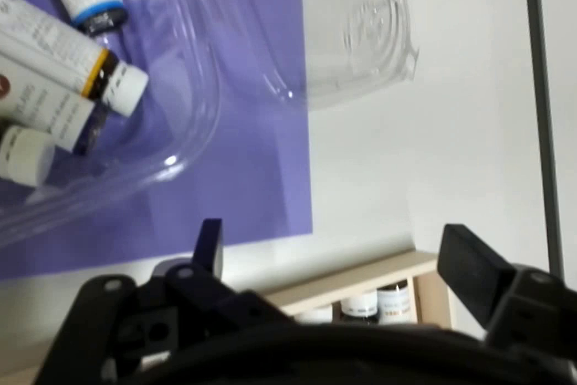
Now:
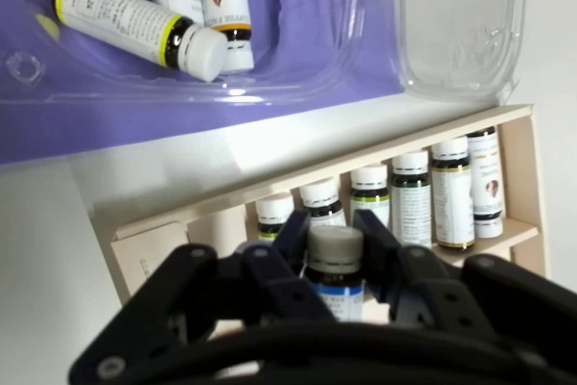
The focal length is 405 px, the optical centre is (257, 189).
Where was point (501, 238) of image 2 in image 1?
out of view
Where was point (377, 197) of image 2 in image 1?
hidden
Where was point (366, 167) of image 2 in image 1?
hidden
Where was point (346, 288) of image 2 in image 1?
moved
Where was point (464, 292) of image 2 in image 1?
on the gripper
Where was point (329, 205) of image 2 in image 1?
hidden
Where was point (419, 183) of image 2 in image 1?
hidden
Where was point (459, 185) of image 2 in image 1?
hidden
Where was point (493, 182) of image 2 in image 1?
hidden
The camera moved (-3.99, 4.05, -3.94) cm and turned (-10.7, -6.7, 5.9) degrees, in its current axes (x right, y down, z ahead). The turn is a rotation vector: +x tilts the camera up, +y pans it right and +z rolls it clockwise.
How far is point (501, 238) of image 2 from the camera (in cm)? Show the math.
In image 1: out of view, so can't triangulate
Depth by eye ≈ 28.5 cm
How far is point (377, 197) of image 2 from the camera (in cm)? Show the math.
In image 1: hidden, so can't triangulate
Depth by eye ≈ 25.2 cm
